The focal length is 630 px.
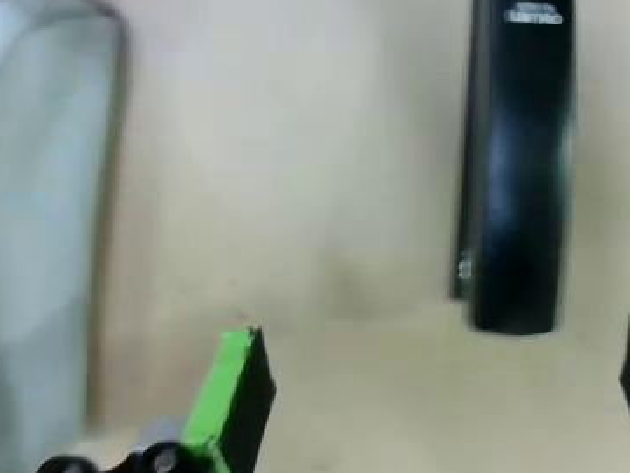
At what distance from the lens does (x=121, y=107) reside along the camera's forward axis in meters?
0.236

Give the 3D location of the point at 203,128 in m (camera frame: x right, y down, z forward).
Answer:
(-0.043, -0.040, 0.234)

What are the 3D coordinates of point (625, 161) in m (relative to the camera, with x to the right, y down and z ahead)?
(0.117, -0.027, 0.218)

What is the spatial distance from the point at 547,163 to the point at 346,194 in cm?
7.9

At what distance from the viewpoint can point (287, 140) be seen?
232 mm

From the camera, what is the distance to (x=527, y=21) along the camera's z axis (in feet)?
0.572

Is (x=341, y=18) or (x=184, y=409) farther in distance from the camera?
(x=184, y=409)

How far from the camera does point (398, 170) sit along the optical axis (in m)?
0.229

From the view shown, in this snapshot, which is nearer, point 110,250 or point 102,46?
point 102,46

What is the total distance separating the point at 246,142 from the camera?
234 mm

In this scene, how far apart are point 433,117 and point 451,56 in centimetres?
2.3

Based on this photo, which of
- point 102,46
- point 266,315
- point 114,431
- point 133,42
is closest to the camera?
point 102,46

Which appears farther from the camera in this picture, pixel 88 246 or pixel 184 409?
pixel 184 409

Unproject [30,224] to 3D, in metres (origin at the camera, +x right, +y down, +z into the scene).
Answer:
(-0.102, -0.003, 0.212)

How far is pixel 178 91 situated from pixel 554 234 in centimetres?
14.4

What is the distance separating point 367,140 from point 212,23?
0.072 meters

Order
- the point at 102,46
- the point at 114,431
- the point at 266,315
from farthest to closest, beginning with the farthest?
the point at 114,431 → the point at 266,315 → the point at 102,46

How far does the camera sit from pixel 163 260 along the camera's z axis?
251 mm

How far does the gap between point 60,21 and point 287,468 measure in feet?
0.666

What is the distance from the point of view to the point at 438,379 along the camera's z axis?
25.1cm

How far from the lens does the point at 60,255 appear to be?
227 millimetres

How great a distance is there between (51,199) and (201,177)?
2.28 inches

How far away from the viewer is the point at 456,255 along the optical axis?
0.236 m
